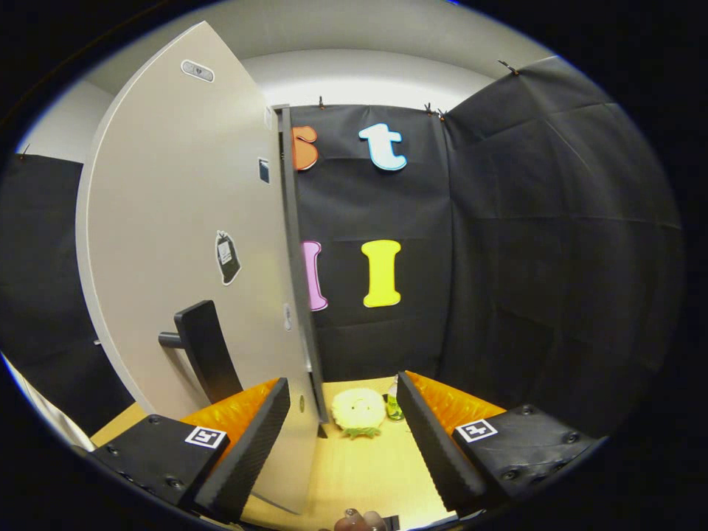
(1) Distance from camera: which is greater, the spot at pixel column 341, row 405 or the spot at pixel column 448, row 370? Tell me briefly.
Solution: Looks like the spot at pixel column 448, row 370.
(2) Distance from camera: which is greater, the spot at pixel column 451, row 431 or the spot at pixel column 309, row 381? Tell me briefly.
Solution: Looks like the spot at pixel column 309, row 381.
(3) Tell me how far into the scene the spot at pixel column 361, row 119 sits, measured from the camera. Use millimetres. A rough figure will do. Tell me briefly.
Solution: 896 millimetres or so.
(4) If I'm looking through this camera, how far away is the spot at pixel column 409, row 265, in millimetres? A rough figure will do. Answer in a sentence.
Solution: It's roughly 1006 millimetres from the lens.
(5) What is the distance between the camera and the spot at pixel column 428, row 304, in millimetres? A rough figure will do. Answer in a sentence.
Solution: It's about 1045 millimetres away.
